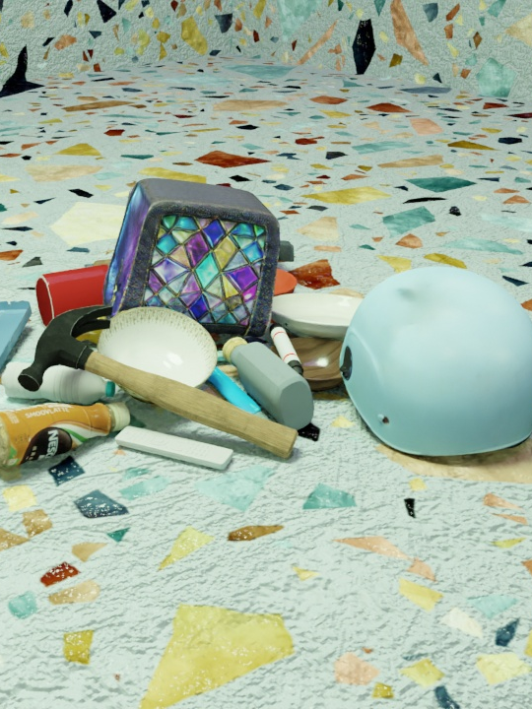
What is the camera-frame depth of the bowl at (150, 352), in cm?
109.6
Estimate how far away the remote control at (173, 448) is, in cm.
99.6
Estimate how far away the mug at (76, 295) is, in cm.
130.4
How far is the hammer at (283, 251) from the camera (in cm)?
141.5
